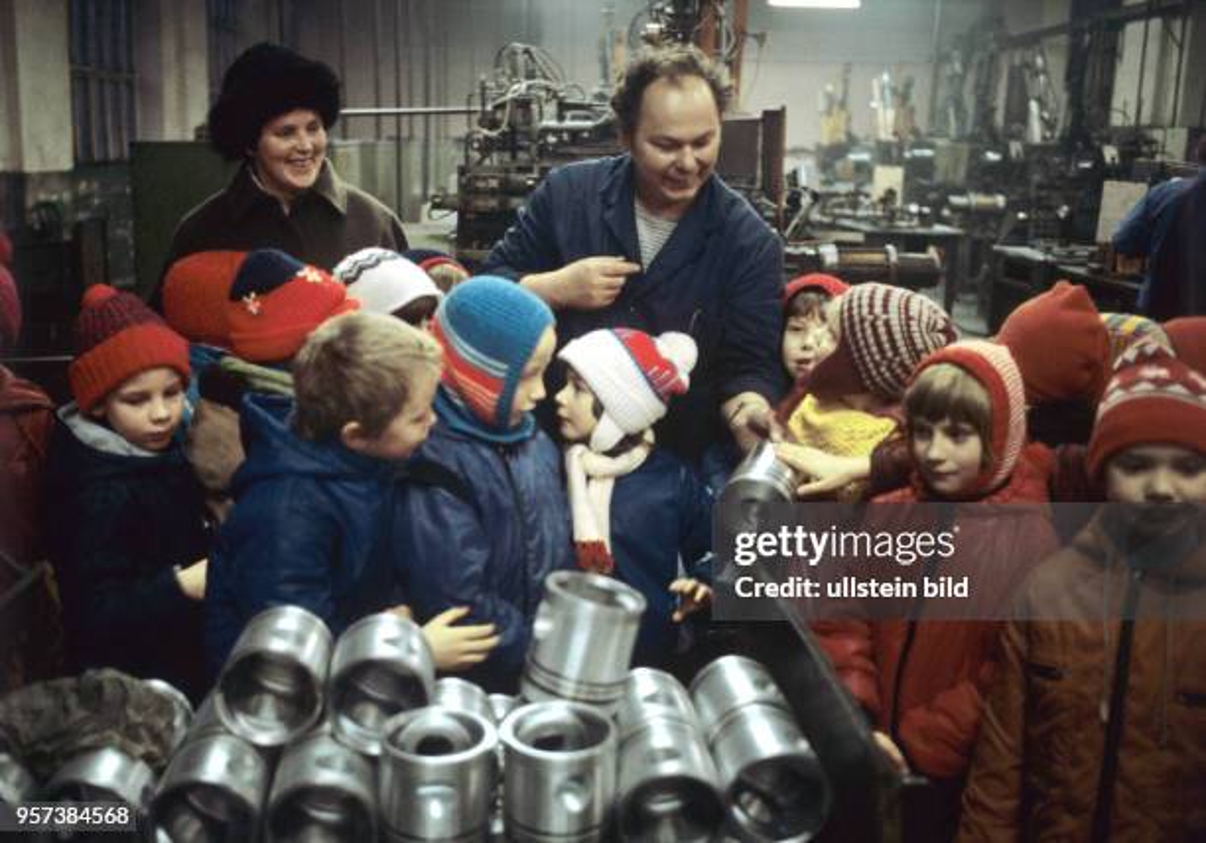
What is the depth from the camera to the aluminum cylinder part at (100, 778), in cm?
97.1
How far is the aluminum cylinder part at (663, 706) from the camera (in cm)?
110.3
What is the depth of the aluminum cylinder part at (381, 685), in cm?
102.0
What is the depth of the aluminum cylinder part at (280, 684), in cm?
101.1
